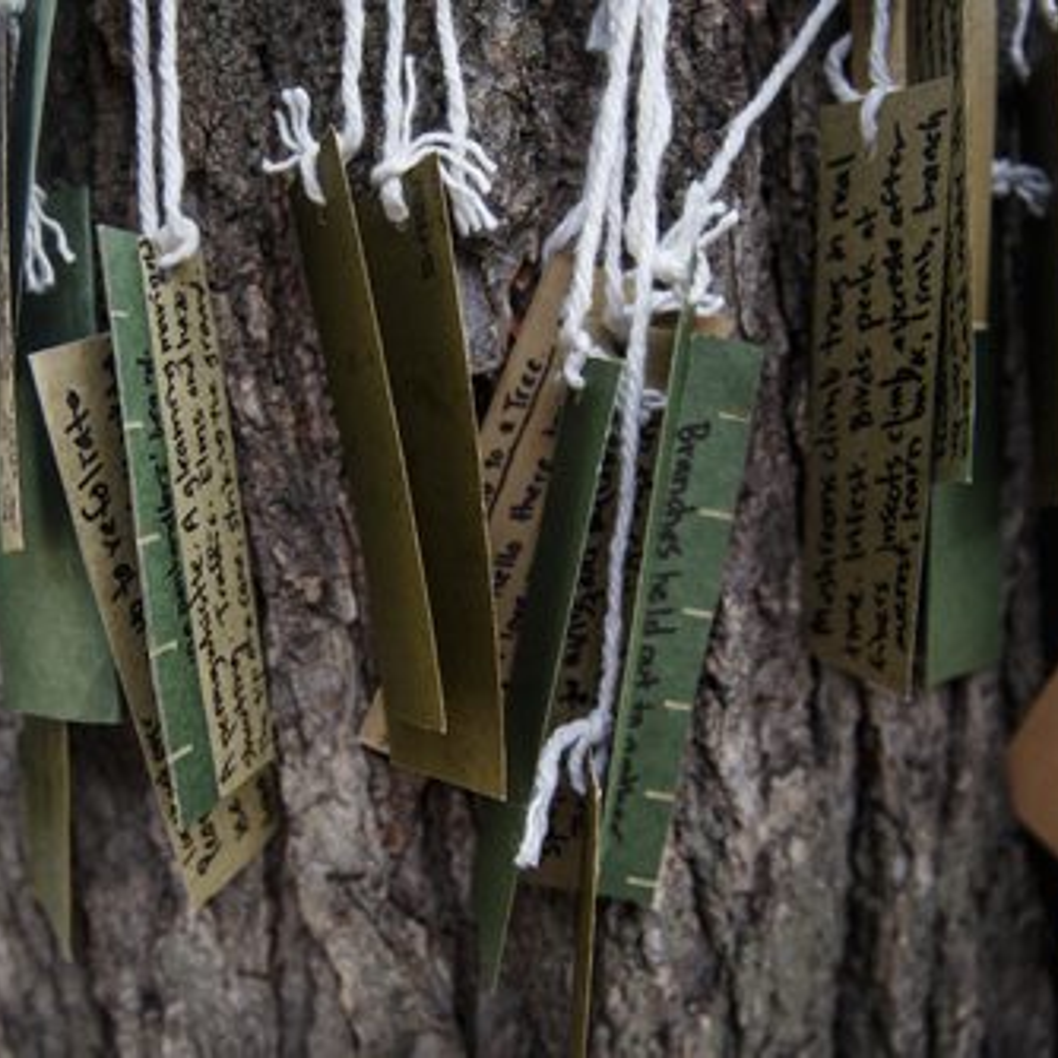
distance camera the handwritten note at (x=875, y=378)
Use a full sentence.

The picture puts the handwritten note at (x=875, y=378) at a depth of 358 mm.

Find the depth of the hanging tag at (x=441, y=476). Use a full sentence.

The hanging tag at (x=441, y=476) has a depth from the camera of 336 mm.

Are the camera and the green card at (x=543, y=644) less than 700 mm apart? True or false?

true

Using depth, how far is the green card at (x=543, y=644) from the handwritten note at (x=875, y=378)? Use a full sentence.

The distance separating the green card at (x=543, y=644) and the handwritten note at (x=875, y=378) is roughly 99 mm.

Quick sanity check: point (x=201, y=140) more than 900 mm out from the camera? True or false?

false

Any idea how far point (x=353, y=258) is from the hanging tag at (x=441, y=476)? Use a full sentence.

The hanging tag at (x=441, y=476) lies at a distance from point (x=353, y=258) of about 50 mm.

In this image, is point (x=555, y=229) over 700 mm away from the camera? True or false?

false

